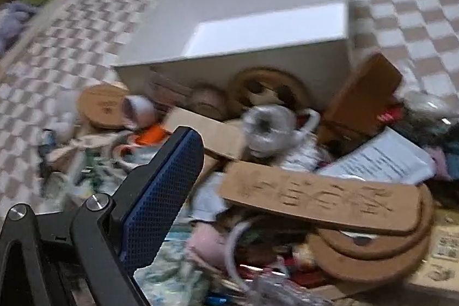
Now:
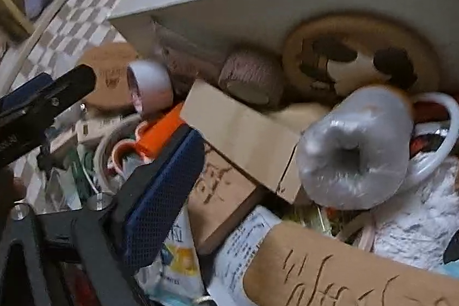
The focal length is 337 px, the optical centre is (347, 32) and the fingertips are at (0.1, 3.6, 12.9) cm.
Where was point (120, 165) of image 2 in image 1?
[124, 159]
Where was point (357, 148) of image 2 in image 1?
[268, 121]
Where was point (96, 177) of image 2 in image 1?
[107, 167]
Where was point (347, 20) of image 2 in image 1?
[261, 72]
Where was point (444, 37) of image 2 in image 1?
[308, 81]
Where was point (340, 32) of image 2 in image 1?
[258, 78]
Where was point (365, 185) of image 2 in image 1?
[272, 137]
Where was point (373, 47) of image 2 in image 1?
[274, 85]
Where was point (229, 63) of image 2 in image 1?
[197, 95]
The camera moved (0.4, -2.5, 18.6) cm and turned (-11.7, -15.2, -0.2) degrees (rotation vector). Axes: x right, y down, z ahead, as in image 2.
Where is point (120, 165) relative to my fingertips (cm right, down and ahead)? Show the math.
In image 1: (124, 159)
Lens distortion: too large to triangulate
Estimated depth ≈ 20.0 cm
Right of the camera ≈ -17.4 cm
Down from the camera ≈ 10.2 cm
From the fingertips = (right, down, depth) - fingertips = (-17.4, 10.2, 20.0) - (0.1, 3.6, 12.9) = (-17.5, 6.6, 7.1) cm
Between the fingers? no
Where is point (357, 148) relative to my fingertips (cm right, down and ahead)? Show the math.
In image 1: (268, 121)
Lens distortion: small
Corrected for the turn = (268, 121) rotated by (11.7, 15.2, 0.2) degrees = (360, 48)
Parallax in y = 48 - 148 = -100 px
Pixels from centre = 48 - 32 = 16 px
Depth = (focal length * move down - pixels from centre * move ahead) / parallax = (337 * (-2.5) - 16 * 18.6) / (-100) = (-842.5 - 297.6) / (-100) = -1140.1 / (-100) = 11.4 cm
Right of the camera ≈ 0.4 cm
Down from the camera ≈ 4.1 cm
From the fingertips = (right, down, depth) - fingertips = (0.4, 4.1, 11.4) - (0.1, 3.6, 12.9) = (0.3, 0.5, -1.5) cm
Between the fingers? yes
